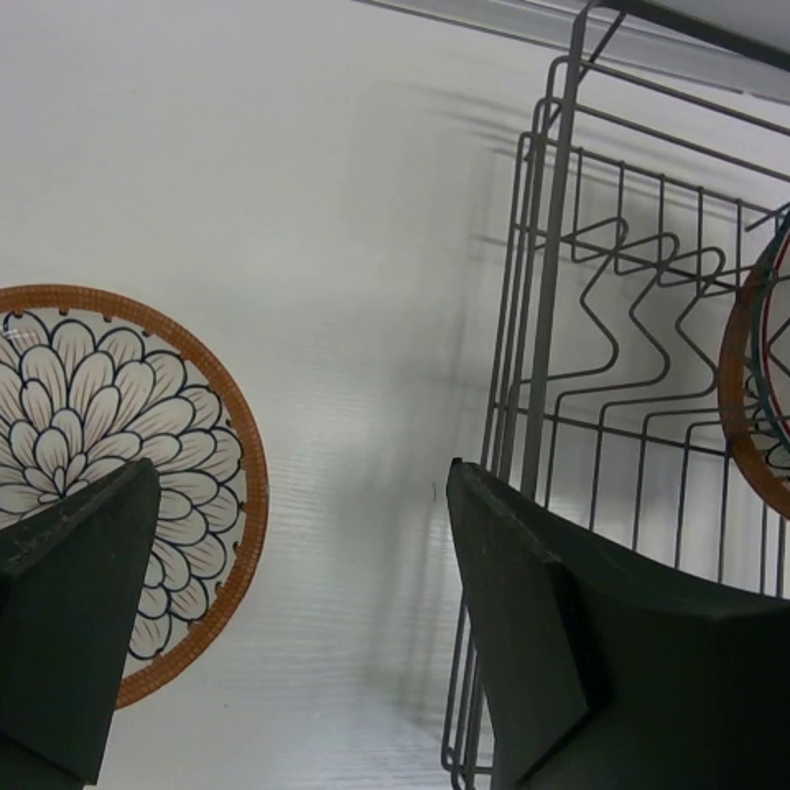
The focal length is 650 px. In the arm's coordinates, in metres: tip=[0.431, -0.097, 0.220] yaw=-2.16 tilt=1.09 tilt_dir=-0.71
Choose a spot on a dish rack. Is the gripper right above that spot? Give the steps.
Dish rack: at (642, 221)
Spot straight below the gripper: (231, 506)
Gap right in the picture ≈ 0.270 m
Gap up in the picture ≈ 0.186 m
Picture right, in the arm's axes = (cos(yaw), sin(yaw)) = (cos(-2.16), sin(-2.16)) = (-0.556, -0.831)
Picture up, in the arm's axes = (-sin(yaw), cos(yaw)) = (0.831, -0.556)
Move = gap right × picture right + gap up × picture up = 0.270 × (-0.556, -0.831) + 0.186 × (0.831, -0.556) = (0.004, -0.328) m
Goal = tip + move = (0.431, -0.097) + (0.004, -0.328) = (0.435, -0.425) m
Length of the move = √(0.004² + (-0.328)²) = 0.328 m
Lined up (within 0.02 m)? 0.328 ≥ 0.02, so no
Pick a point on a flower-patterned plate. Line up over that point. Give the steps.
Flower-patterned plate: at (20, 394)
Spot straight below the gripper: (231, 506)
Gap right in the picture ≈ -0.107 m
Gap up in the picture ≈ 0.057 m
Picture right, in the arm's axes = (cos(yaw), sin(yaw)) = (cos(-2.16), sin(-2.16)) = (-0.556, -0.831)
Picture up, in the arm's axes = (-sin(yaw), cos(yaw)) = (0.831, -0.556)
Move = gap right × picture right + gap up × picture up = -0.107 × (-0.556, -0.831) + 0.057 × (0.831, -0.556) = (0.107, 0.057) m
Goal = tip + move = (0.431, -0.097) + (0.107, 0.057) = (0.538, -0.040) m
Length of the move = √(0.107² + 0.057²) = 0.121 m
Lined up to begin with (within 0.02 m)? 0.121 ≥ 0.02, so no
